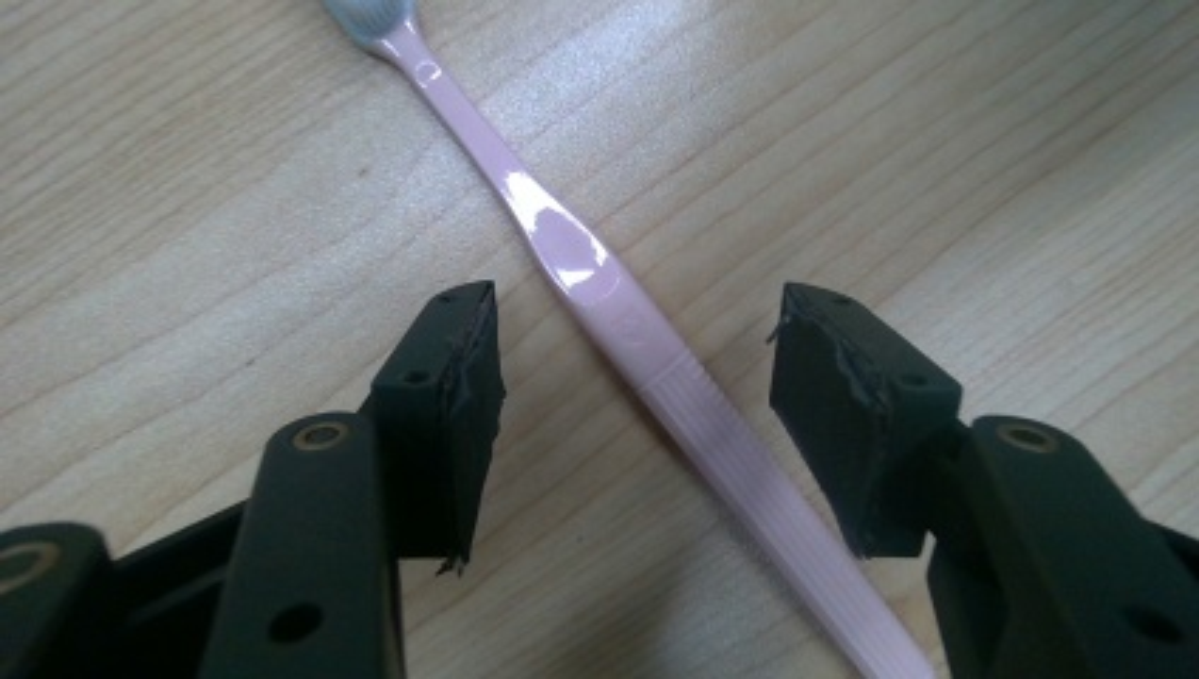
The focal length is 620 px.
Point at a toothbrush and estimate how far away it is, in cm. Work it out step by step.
Position in the image: (617, 315)
Edges: (605, 355), (660, 311)
Apparent size = sqrt((660 - 605)^2 + (355 - 311)^2) = 70 px
Actual size: about 1.3 cm
Depth = focal length * actual size / apparent size = 620 * 1.3 / 70 = 11.5 cm
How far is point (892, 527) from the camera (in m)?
0.077
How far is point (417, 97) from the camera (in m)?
0.110
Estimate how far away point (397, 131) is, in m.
0.110
